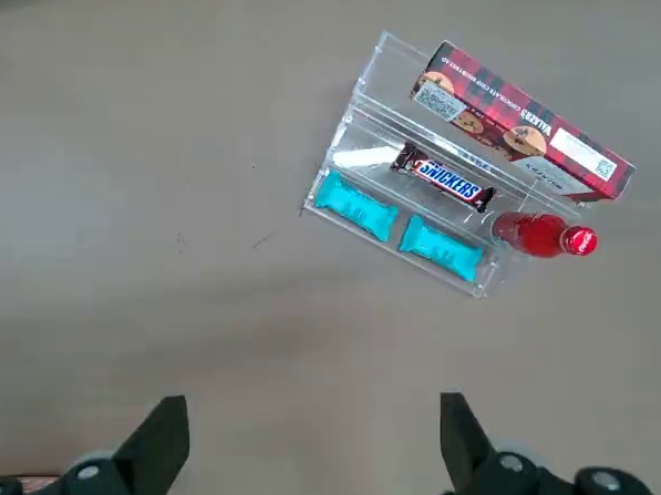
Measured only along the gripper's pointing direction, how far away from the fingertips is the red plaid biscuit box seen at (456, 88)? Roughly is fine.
~29 cm.
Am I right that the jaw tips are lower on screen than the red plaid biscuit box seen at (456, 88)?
Yes.
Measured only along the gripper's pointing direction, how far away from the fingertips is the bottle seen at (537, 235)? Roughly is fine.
~33 cm.
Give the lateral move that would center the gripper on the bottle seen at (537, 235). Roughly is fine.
23 cm right.
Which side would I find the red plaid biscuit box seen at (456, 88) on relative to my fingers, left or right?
Right.
